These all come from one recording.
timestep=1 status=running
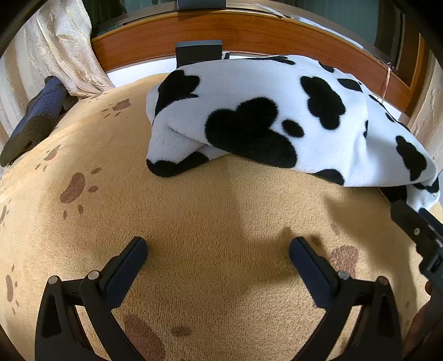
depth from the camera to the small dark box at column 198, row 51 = 26.5 cm
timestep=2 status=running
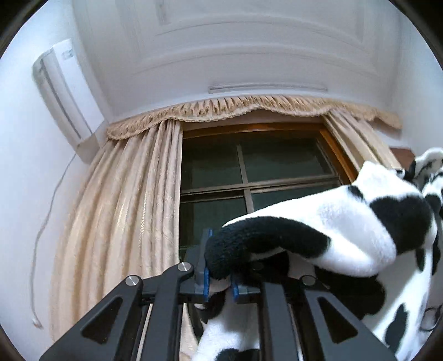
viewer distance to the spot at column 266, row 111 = 126.2 cm
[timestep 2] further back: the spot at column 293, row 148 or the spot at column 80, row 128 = The spot at column 293, row 148
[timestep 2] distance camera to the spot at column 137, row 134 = 126.8 cm
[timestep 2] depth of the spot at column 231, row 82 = 133.1 cm
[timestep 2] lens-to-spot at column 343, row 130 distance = 109.4 cm
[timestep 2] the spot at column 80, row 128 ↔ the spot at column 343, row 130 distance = 211.2 cm
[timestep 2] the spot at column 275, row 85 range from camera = 132.1 cm
